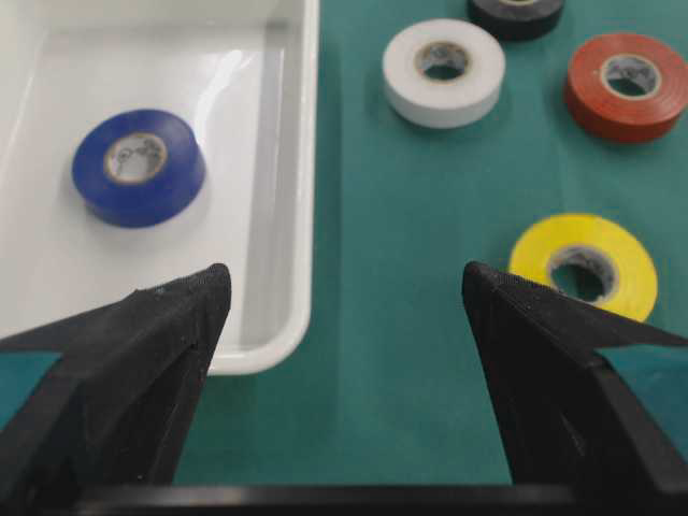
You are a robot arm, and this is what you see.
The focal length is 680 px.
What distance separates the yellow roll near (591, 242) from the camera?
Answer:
363 millimeters
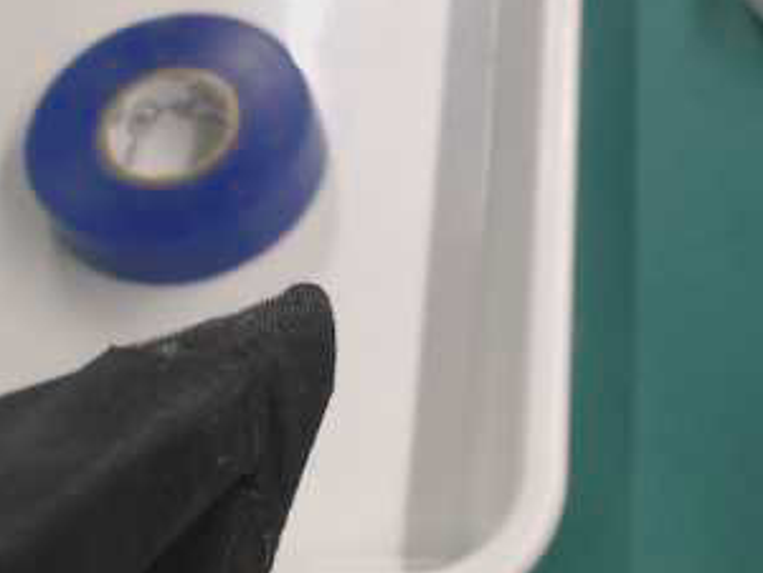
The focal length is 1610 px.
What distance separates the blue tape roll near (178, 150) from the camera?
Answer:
432 millimeters
